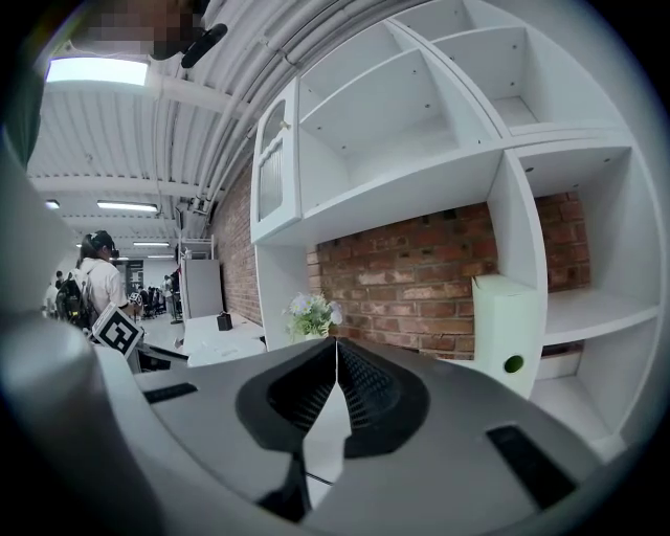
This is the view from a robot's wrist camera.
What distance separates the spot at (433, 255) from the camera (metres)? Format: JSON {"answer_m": 0.467}
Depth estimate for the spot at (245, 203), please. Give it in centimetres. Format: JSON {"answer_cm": 152.9}
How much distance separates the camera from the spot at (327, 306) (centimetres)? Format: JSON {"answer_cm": 48.8}
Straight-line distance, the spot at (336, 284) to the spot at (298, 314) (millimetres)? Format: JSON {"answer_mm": 300}
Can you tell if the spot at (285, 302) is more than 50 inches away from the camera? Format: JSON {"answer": false}
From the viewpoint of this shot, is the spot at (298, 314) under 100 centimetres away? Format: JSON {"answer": true}
